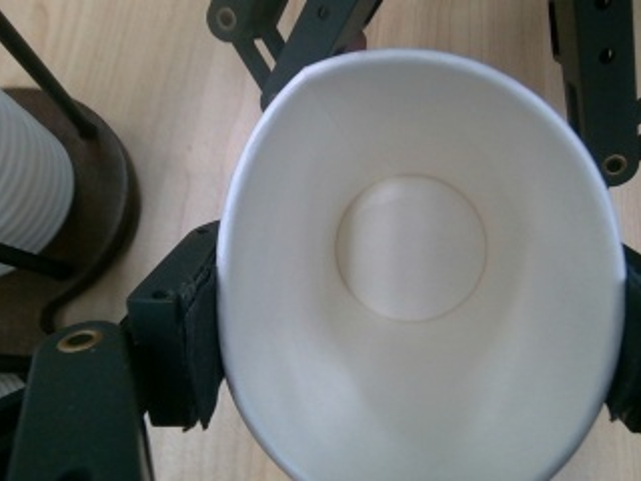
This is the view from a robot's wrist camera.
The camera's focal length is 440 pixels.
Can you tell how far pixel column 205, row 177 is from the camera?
roughly 209 mm
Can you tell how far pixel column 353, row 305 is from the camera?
roughly 110 mm
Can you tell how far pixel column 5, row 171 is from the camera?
roughly 157 mm
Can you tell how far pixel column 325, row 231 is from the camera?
roughly 104 mm
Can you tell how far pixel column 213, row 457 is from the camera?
roughly 176 mm
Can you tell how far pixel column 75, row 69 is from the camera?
roughly 226 mm
